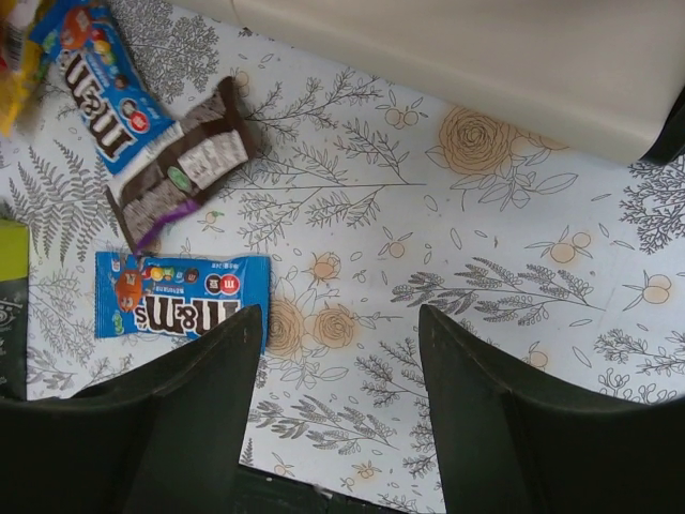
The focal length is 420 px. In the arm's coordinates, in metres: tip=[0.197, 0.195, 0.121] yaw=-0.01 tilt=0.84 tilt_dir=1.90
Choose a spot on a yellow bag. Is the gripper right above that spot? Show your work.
Yellow bag: at (23, 63)
Spot straight below the gripper: (404, 277)
Error right in the image ≈ -0.278 m
Error up in the image ≈ 0.147 m
Image right, in the arm's axes = (cos(yaw), sin(yaw)) = (cos(-0.01), sin(-0.01)) = (1.000, -0.010)
Image up, in the arm's axes = (-sin(yaw), cos(yaw)) = (0.010, 1.000)
Move = error right × image right + error up × image up = -0.278 × (1.000, -0.010) + 0.147 × (0.010, 1.000) = (-0.277, 0.150) m
New position = tip + move = (0.197, 0.195) + (-0.277, 0.150) = (-0.080, 0.345) m
Distance to move = √((-0.277)² + 0.150²) = 0.315 m
Lined up (within 0.02 m)? 0.315 ≥ 0.02, so no
